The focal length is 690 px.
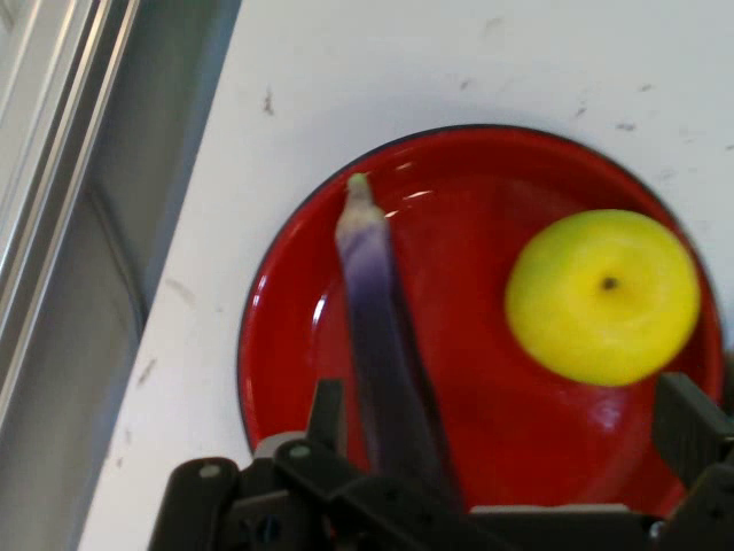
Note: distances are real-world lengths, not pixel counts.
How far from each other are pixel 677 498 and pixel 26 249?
44.9cm

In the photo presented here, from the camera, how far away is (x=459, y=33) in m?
0.428

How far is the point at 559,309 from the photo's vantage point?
313mm

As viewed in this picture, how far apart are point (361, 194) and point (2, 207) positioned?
11.30 inches

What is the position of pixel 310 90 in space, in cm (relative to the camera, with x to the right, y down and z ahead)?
(-3.7, -11.8, 44.6)

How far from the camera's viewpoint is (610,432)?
36.2 centimetres

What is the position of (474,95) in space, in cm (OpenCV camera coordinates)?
(6.4, -10.7, 41.7)

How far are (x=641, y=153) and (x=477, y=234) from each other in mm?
99

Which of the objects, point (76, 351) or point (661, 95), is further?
point (76, 351)

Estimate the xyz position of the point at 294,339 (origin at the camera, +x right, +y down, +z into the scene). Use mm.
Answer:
(-43, 38, 406)

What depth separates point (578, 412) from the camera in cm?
36.8

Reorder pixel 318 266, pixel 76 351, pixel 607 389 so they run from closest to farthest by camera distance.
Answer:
1. pixel 607 389
2. pixel 318 266
3. pixel 76 351

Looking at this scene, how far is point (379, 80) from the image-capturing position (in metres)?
0.435

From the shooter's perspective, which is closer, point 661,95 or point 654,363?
point 654,363

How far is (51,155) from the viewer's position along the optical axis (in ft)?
1.702

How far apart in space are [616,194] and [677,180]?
44 mm

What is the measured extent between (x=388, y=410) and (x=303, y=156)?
0.560ft

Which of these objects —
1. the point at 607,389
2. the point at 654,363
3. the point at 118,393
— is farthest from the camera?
the point at 118,393

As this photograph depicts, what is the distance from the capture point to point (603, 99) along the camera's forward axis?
15.62 inches

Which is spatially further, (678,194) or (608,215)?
(678,194)

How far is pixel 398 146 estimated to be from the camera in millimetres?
386

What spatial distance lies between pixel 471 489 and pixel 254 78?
0.951 feet

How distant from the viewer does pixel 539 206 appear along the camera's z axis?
0.389m
